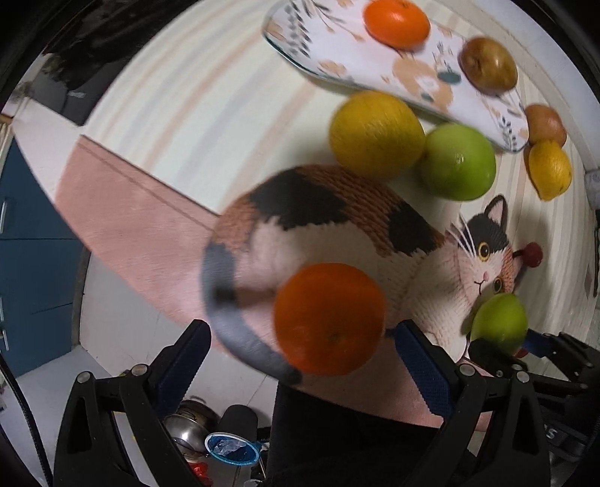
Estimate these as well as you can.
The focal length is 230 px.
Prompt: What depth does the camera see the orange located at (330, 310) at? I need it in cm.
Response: About 10.2 centimeters

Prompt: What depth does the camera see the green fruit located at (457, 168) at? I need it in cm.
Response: About 10.4 centimeters

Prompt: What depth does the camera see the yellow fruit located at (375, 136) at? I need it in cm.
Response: About 10.0 centimeters

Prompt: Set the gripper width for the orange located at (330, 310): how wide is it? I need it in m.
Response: About 0.056 meters

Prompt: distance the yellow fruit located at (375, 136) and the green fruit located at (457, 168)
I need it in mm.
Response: About 54 millimeters

